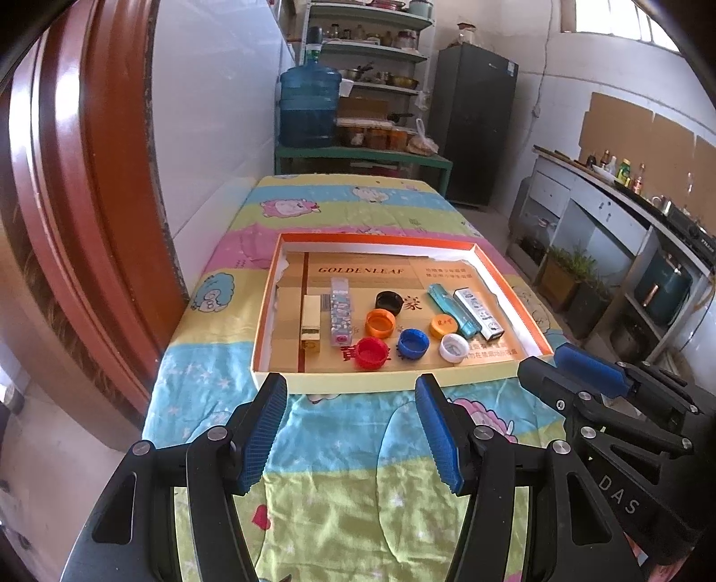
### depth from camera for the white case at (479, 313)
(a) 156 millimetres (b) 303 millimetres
b

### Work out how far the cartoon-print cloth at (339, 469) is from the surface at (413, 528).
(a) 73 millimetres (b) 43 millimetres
a

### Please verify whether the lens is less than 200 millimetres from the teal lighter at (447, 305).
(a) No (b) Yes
a

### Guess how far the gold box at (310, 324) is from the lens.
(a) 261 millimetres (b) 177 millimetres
a

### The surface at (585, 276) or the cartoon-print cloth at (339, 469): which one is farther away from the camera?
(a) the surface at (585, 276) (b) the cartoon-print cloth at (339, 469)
a

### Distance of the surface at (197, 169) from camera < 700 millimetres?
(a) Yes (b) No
a

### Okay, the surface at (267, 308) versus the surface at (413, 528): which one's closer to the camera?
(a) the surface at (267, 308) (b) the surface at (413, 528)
b

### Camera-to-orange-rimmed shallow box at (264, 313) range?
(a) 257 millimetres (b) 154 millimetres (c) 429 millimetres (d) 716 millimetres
a

